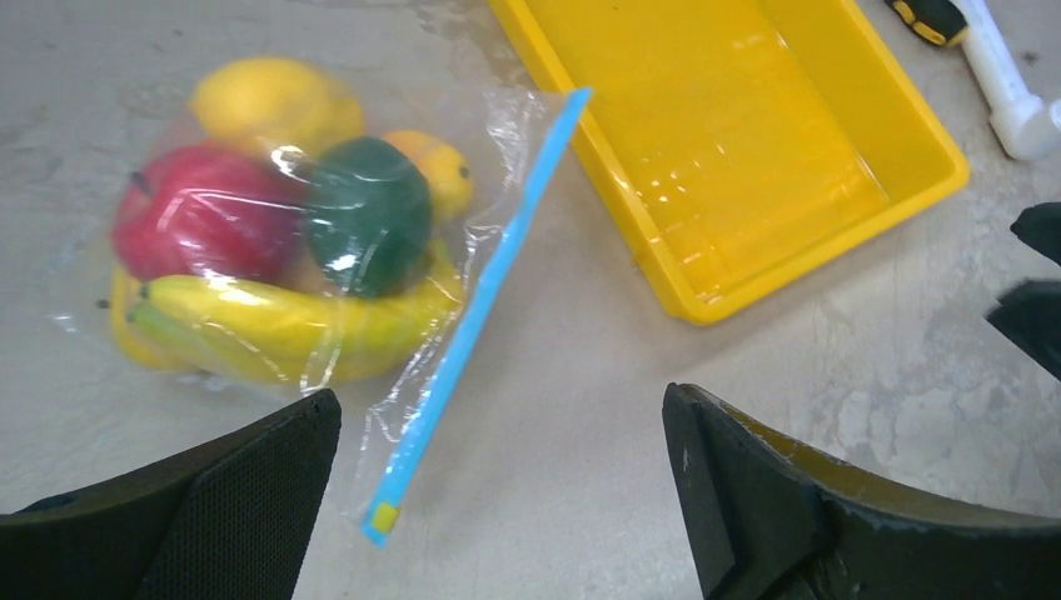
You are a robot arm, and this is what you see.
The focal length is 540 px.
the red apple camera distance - 9 inches.
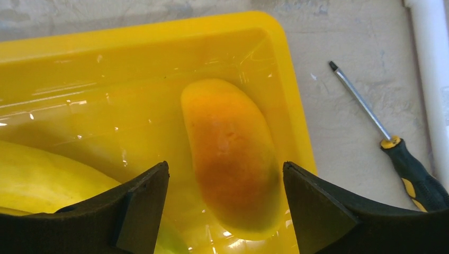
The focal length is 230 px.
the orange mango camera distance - 5 inches.
